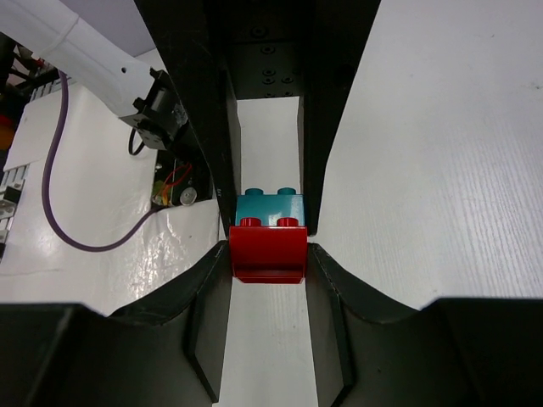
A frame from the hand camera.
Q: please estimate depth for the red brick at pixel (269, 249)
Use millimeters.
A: 137 mm
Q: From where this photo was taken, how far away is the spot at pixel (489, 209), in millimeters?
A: 349 mm
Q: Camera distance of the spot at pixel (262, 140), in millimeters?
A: 504 mm
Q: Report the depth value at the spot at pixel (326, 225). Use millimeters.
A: 413 mm
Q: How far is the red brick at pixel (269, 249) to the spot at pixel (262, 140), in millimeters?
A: 384 mm
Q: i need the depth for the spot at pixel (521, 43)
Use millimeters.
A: 403 mm
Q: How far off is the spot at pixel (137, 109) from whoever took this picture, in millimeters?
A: 404 mm
